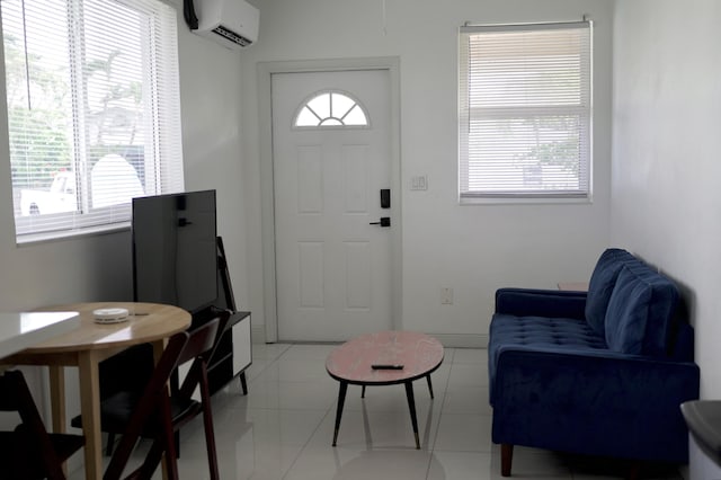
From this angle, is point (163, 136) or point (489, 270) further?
point (489, 270)

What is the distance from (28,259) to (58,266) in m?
0.22

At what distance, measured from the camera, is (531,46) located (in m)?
5.47

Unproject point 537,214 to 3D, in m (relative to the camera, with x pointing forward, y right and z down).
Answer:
(5.53, 1.25, -0.18)

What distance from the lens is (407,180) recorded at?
5.66 metres

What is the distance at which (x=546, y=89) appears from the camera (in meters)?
5.48

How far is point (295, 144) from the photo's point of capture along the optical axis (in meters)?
5.83

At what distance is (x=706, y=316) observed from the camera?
300cm

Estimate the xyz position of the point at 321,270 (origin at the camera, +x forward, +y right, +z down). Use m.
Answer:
(5.91, -0.29, 0.23)

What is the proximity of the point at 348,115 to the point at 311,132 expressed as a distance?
0.99 ft

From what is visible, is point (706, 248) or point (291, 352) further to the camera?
point (291, 352)

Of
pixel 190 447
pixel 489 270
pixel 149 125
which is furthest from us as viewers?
pixel 489 270

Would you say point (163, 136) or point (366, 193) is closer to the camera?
point (163, 136)

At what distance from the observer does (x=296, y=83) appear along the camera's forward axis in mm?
5789

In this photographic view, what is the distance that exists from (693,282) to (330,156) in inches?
125

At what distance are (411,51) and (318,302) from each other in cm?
197

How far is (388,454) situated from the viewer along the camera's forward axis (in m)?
3.72

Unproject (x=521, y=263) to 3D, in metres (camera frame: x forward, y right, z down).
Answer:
(5.58, 1.14, 0.16)

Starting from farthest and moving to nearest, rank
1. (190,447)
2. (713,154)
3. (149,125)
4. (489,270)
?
(489,270) → (149,125) → (190,447) → (713,154)

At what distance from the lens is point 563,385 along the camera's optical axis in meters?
3.26

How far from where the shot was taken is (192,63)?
4.90 metres

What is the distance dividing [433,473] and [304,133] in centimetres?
304

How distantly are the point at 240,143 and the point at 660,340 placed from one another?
352 cm
